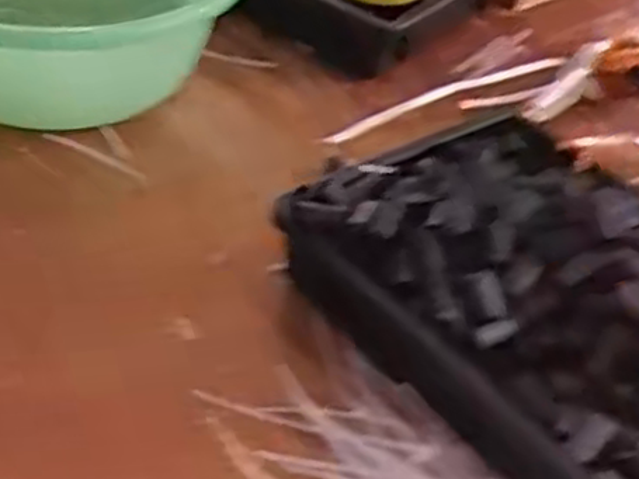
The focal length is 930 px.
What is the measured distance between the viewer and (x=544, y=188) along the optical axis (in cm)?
62.5

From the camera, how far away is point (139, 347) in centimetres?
57.6

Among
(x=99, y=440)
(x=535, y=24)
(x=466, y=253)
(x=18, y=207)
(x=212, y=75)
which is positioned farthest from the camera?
(x=535, y=24)

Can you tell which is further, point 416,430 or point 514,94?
point 514,94

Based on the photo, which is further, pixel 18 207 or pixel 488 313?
pixel 18 207

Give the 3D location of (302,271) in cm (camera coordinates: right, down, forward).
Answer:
(-1.1, 2.0, 59.5)

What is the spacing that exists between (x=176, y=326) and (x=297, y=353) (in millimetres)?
79

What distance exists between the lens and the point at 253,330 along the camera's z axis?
60.1 cm

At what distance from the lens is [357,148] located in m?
0.713

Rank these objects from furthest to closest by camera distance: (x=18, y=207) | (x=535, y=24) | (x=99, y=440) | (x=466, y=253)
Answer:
(x=535, y=24), (x=18, y=207), (x=466, y=253), (x=99, y=440)

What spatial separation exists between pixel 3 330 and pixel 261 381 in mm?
163

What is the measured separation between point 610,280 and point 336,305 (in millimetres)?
161

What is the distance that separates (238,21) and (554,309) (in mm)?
412

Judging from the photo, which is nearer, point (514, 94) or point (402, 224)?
point (402, 224)

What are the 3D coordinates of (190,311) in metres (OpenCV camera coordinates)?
(-0.084, 0.047, 0.603)

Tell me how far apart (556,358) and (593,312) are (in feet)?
0.125

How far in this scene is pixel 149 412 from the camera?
543 millimetres

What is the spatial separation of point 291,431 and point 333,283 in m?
0.097

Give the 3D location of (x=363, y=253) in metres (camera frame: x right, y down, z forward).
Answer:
(0.026, 0.009, 0.572)

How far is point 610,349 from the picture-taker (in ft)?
1.810

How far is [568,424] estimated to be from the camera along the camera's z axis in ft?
1.749

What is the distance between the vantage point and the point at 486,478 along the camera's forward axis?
1.769 feet

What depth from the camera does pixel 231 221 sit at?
645 mm
